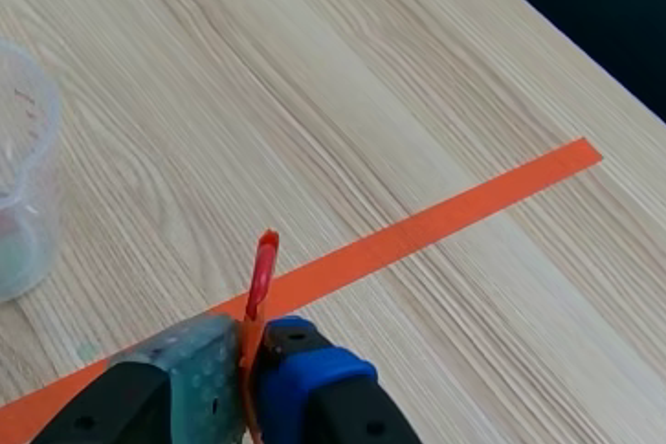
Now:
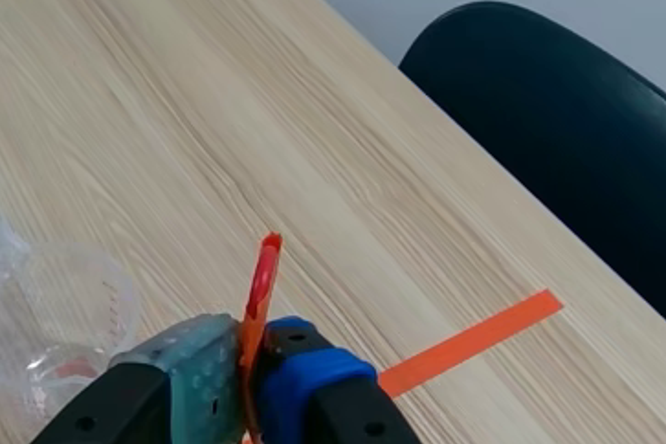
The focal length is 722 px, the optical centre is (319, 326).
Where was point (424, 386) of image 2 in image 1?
[437, 245]
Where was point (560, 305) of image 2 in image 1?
[599, 156]
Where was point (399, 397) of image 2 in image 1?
[406, 258]
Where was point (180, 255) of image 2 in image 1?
[129, 88]
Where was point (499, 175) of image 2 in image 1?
[522, 9]
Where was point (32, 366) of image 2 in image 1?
out of view
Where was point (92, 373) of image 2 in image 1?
[12, 224]
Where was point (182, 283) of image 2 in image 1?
[131, 120]
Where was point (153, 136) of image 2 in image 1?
out of view
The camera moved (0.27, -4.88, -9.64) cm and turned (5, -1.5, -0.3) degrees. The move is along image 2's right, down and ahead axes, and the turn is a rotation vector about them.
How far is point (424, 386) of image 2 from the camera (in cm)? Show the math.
Same point in image 1: (437, 245)
Lens distortion: small
Without the rotation = (437, 245) rotated by (-5, 1.5, 0.3) degrees = (456, 309)
Shift in y = 309 - 386 = -77 px
Pixels from centre = 309 - 326 = -17 px
Depth = (focal length * move down - pixels from centre * move ahead) / shift = (722 * (-4.88) - (-17) * (-9.64)) / (-77) = (-3523.36 - 163.88) / (-77) = -3687.24 / (-77) = 47.9 cm
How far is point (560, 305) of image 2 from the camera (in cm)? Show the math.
Same point in image 1: (599, 156)
Lens distortion: small
Without the rotation = (599, 156) rotated by (-5, 1.5, 0.3) degrees = (617, 221)
Shift in y = 221 - 305 = -84 px
Pixels from centre = 221 - 326 = -105 px
Depth = (focal length * move down - pixels from centre * move ahead) / shift = (722 * (-4.88) - (-105) * (-9.64)) / (-84) = (-3523.36 - 1012.2) / (-84) = -4535.56 / (-84) = 54.0 cm
